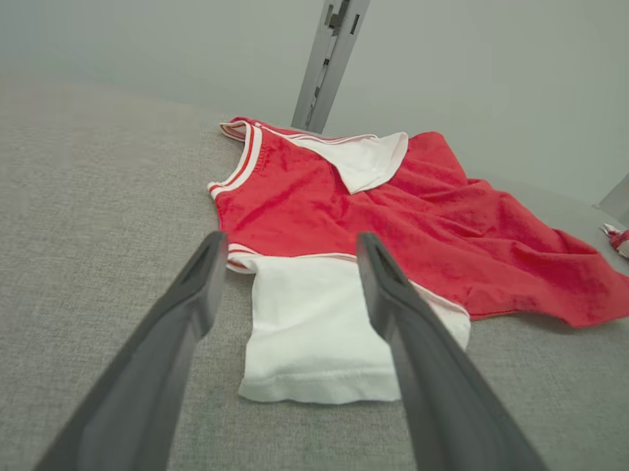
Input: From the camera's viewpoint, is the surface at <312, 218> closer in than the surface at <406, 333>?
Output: No.
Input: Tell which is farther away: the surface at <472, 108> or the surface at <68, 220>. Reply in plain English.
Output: Out of the surface at <472, 108> and the surface at <68, 220>, the one further from the camera is the surface at <472, 108>.
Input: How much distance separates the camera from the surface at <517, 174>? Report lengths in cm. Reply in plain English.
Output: The camera sees the surface at <517, 174> at a depth of 91.7 cm.
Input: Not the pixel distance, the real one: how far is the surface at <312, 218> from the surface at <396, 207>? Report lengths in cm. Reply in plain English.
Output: The real-world distance between the surface at <312, 218> and the surface at <396, 207> is approximately 8.6 cm.
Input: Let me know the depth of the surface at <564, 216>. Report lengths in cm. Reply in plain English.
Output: The depth of the surface at <564, 216> is 47.2 cm.
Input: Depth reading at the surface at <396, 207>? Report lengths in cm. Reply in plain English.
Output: In this image, the depth of the surface at <396, 207> is roughly 29.4 cm.
